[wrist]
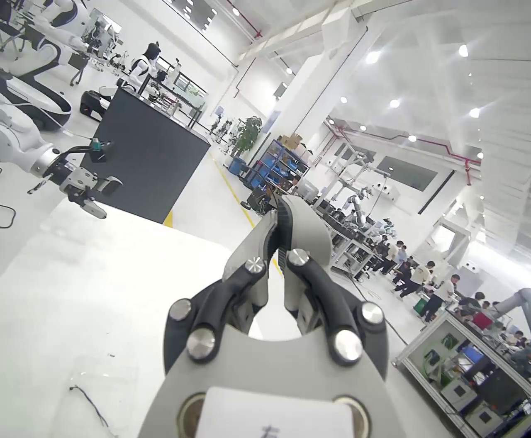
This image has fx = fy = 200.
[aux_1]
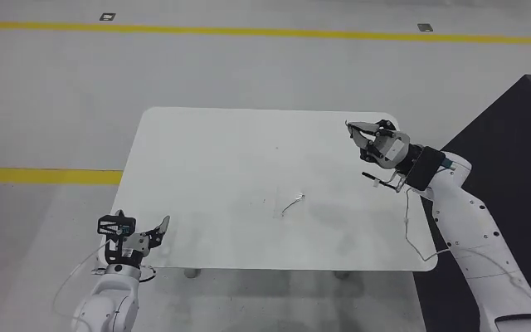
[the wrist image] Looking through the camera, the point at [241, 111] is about 7.13 m away.
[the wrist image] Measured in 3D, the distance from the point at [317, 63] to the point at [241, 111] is 3.71 m.
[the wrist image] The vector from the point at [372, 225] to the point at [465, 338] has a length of 2.70 m.
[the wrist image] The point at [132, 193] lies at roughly 1.66 m from the camera.
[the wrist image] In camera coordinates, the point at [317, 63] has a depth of 4.10 m.
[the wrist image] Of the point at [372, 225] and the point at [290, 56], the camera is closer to the point at [372, 225].
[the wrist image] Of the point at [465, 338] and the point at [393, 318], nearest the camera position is the point at [465, 338].
